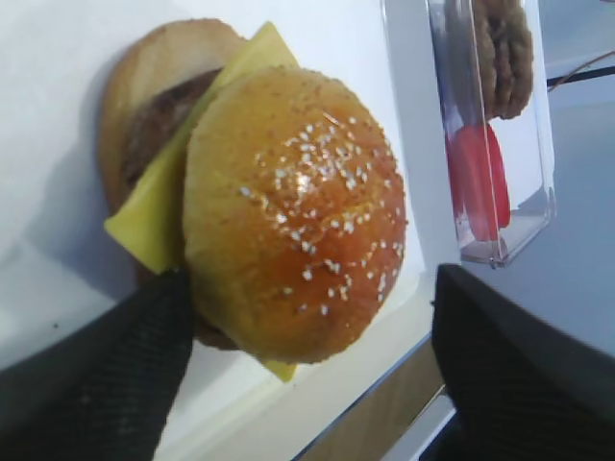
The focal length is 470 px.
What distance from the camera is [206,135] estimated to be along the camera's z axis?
11.8 cm

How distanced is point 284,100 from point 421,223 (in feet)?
0.69

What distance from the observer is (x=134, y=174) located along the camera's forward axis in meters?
0.13

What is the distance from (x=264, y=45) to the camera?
0.16 meters

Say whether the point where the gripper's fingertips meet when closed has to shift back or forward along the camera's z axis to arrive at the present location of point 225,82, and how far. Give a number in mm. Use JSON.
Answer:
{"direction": "forward", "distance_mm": 20}

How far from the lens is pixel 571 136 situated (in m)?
1.39

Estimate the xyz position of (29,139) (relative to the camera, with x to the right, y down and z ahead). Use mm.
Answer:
(-81, -20, 138)

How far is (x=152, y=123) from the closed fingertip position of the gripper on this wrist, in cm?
6.9

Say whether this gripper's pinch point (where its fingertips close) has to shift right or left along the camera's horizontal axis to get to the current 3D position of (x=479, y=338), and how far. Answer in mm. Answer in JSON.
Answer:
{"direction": "right", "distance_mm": 33}

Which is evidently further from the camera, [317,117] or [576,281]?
[576,281]

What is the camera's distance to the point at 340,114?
4.91 inches

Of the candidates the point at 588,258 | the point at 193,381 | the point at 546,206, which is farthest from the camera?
the point at 588,258

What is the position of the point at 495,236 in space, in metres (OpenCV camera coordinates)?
(0.114, 0.017, 0.290)

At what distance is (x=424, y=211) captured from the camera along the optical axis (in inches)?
12.10

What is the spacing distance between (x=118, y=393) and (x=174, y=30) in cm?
11.9

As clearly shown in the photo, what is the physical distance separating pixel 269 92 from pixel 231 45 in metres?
0.06

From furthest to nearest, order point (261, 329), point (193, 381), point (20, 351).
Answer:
1. point (193, 381)
2. point (20, 351)
3. point (261, 329)

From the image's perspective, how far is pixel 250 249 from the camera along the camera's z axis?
0.11 meters

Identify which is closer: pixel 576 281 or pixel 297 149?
pixel 297 149

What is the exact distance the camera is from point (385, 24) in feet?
0.96

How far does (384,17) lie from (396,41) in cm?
1.6

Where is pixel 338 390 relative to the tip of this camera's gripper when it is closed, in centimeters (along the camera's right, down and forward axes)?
(1.3, 5.7, 10.0)

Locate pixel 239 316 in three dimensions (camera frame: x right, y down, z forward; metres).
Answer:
(-0.017, 0.026, 0.113)

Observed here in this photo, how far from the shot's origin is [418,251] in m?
0.31

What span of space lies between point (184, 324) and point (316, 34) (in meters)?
0.18

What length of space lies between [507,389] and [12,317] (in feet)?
0.42

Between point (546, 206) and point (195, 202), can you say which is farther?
point (546, 206)
